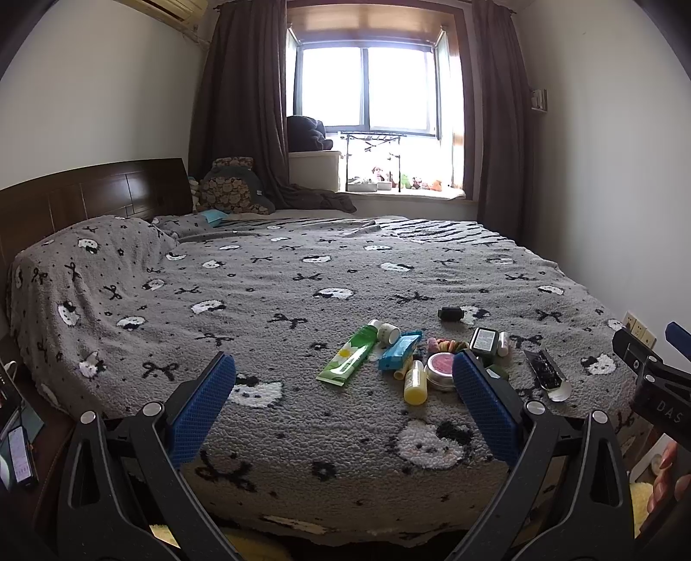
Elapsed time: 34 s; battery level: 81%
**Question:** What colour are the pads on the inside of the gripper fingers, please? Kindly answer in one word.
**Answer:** Blue

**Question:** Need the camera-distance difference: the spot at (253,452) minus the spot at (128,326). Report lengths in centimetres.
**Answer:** About -21.3 cm

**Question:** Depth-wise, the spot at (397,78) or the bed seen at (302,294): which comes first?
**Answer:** The bed seen at (302,294)

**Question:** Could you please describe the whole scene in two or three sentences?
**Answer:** A bedroom is seen from a camera mounted between black gripper parts with blue pads. A bed with a patterned fleece cover fills most of the view, and a cluster of small items, including a tube and several little containers, lies on it. Behind the bed is a bright window with dark curtains on both sides.

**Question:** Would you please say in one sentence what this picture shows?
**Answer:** The picture shows a gripper in front of a bed with an assortment of small items scattered on its cover, in a room with a bright window.

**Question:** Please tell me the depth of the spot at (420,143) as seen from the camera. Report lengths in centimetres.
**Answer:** About 229.6 cm

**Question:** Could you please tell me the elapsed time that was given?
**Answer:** The elapsed time given was 34 seconds.

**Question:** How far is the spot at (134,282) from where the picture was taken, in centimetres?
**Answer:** About 67.8 cm

